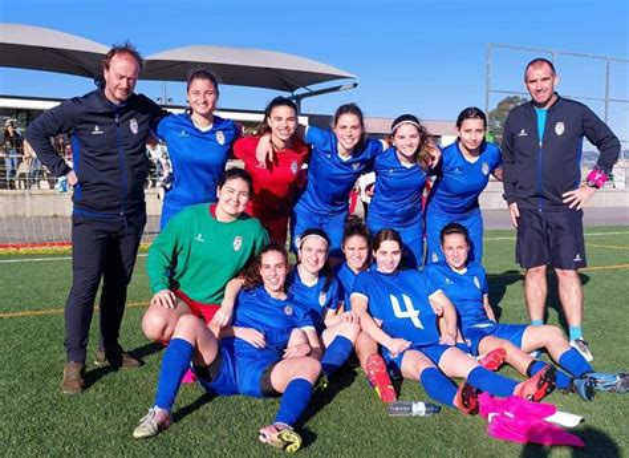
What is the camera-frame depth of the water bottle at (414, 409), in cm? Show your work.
Opposite edges: (388, 408), (440, 409)
Real size across the line of sight ≈ 28.5 cm
Size in the image = √((440 − 388)² + (409 − 408)²) = 52 px
Focal length ≈ 630 px
Depth = focal length × real size / size in the image = 630 × 28.5 / 52 = 345.3 cm
